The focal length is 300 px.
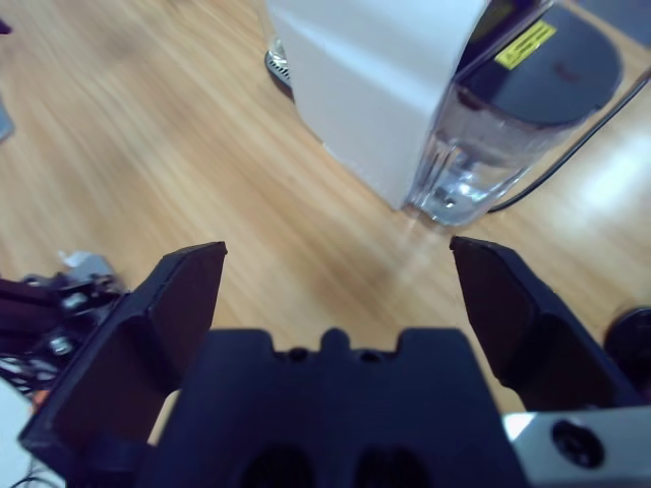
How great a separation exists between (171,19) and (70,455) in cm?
58.3

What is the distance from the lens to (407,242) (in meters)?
0.321

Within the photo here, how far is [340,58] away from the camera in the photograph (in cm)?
22.4

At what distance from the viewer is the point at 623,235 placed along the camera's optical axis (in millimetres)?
311

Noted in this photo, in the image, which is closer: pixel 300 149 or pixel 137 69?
pixel 300 149

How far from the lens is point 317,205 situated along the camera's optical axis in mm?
337

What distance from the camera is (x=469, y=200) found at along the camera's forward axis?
25.6 cm

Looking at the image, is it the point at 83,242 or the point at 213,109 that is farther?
the point at 213,109

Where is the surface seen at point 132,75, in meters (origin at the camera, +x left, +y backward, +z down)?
(0.277, -0.410, -0.252)

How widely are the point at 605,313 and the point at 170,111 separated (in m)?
0.543

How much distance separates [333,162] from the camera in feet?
1.160

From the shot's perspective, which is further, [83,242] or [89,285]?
[83,242]

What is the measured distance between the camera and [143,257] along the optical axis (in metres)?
0.328

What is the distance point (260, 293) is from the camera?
0.311 metres

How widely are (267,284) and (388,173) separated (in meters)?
0.164

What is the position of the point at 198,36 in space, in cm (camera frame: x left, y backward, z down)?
(19.2, -42.5, -31.7)

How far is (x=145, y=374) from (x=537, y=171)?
40.0 centimetres
